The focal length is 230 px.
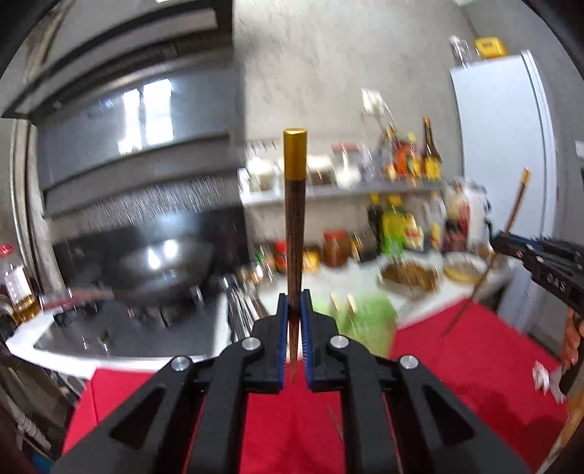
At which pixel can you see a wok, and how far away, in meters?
[164, 270], 0.645 meters

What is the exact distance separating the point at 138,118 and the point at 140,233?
405 millimetres

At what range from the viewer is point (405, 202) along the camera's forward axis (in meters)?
0.817

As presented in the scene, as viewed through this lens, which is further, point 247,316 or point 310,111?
point 310,111

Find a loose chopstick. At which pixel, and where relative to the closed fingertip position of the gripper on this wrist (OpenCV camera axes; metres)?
[334, 419], offset (0.066, 0.233, 0.135)

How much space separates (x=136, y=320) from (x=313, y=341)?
25.69 inches

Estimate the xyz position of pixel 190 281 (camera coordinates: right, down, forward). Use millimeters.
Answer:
(-240, 85, 493)

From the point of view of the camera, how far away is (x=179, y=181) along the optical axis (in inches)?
26.15

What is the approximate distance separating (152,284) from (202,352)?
13.16 inches

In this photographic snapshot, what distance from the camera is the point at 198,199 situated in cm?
69.6

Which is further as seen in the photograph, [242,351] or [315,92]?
[315,92]

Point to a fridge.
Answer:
(504, 146)

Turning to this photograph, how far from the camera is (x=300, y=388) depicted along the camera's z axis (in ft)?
1.101

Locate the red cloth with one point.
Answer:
(475, 350)

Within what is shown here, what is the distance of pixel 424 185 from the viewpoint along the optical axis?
0.712 metres

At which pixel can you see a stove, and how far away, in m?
(128,335), 0.446 m

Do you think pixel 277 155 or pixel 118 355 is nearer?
pixel 118 355

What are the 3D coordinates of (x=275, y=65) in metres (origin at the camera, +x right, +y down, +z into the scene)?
(-0.056, -0.634, 0.599)

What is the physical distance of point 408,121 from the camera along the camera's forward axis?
29.71 inches

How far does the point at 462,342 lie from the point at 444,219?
563mm

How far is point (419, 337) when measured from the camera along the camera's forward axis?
15.92 inches

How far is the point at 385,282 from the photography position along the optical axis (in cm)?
61.1

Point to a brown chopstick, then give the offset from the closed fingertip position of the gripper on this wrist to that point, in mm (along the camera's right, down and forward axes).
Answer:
(294, 233), offset (1, -39, -47)
